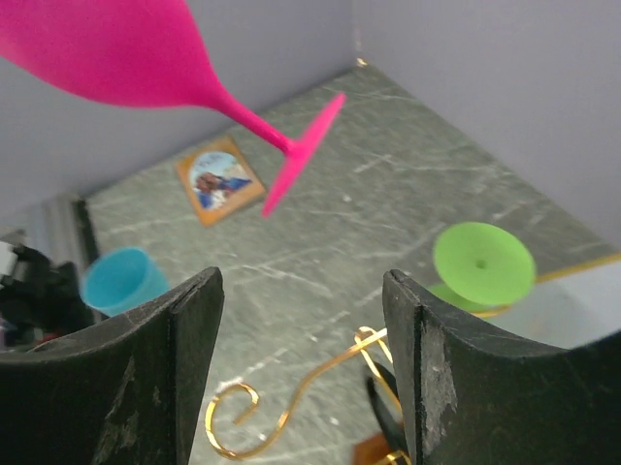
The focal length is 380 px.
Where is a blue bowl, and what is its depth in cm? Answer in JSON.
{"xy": [123, 280], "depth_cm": 49.6}
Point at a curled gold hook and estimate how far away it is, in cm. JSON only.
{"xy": [240, 387], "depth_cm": 51.5}
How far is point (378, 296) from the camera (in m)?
0.570
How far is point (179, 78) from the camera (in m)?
0.176
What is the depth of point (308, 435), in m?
0.477
